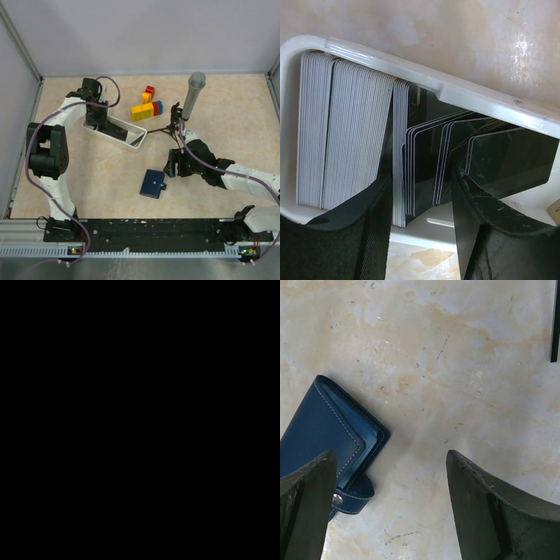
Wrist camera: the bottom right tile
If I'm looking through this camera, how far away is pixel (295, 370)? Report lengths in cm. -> 22.0 cm
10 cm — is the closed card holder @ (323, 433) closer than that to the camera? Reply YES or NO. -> NO
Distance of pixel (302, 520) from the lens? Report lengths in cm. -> 9.0 cm
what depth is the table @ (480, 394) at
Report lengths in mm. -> 170 mm
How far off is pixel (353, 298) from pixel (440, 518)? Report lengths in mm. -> 174 mm
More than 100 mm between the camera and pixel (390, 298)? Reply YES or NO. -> YES
